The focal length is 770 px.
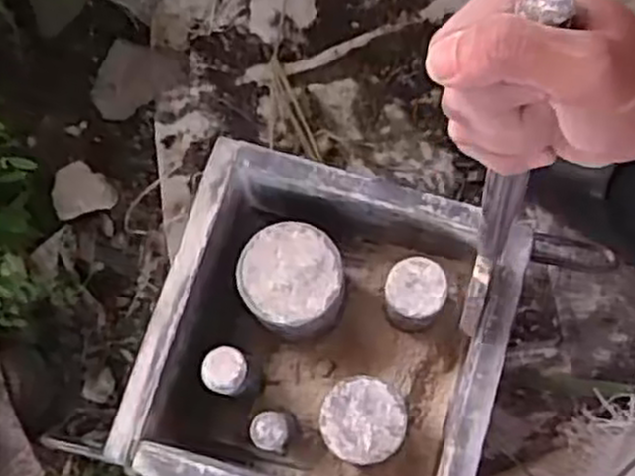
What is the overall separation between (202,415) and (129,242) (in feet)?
0.590

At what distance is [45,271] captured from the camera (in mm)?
684

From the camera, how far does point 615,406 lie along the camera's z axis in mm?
622

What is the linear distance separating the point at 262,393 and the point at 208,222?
144 mm

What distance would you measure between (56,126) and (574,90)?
0.557 meters

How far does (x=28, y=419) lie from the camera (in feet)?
2.134

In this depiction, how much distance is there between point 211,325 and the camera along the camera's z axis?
2.033 ft

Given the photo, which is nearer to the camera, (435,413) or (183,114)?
(435,413)

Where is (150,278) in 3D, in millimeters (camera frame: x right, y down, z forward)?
(-147, 36, 683)

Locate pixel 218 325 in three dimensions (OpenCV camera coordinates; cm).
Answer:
(-7.9, 7.0, 61.5)

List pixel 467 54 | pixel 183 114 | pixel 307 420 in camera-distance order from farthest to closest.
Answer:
pixel 183 114, pixel 307 420, pixel 467 54

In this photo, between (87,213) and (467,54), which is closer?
(467,54)

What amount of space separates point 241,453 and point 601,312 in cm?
32.6

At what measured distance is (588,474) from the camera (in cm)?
60.5

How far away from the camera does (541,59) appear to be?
24.8cm

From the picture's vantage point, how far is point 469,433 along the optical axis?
1.667 ft

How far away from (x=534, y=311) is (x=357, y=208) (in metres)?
0.205

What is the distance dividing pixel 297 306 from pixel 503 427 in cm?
22.6

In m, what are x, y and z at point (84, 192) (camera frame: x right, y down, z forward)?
(-0.203, -0.039, 0.678)

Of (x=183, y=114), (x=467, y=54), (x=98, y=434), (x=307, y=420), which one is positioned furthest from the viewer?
(x=183, y=114)

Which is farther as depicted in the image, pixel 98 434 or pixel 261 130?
pixel 261 130

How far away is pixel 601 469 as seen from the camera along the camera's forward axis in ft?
1.984

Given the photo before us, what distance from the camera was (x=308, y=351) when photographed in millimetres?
612
